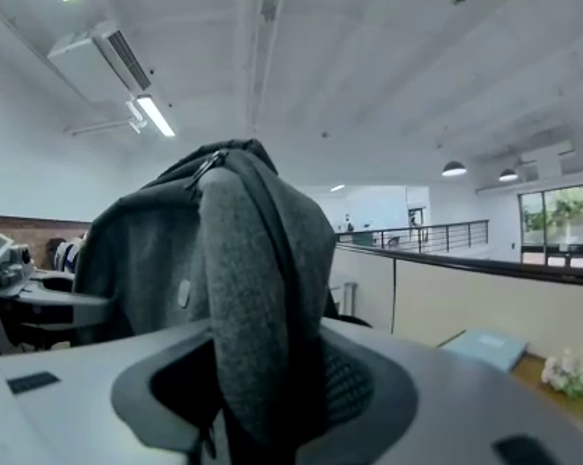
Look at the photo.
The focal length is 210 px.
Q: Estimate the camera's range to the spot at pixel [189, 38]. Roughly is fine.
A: 1.71 metres
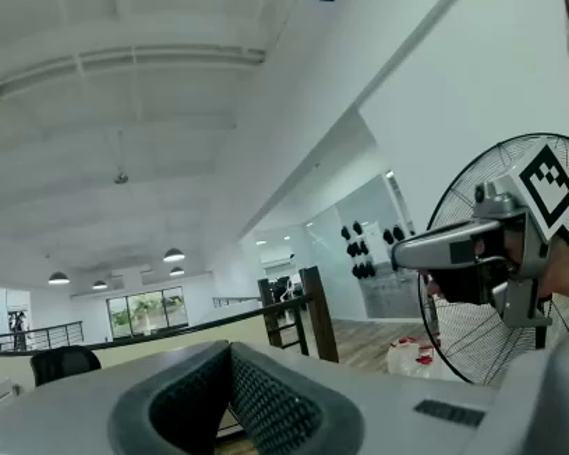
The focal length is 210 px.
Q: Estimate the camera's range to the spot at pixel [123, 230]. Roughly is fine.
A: 4.60 metres
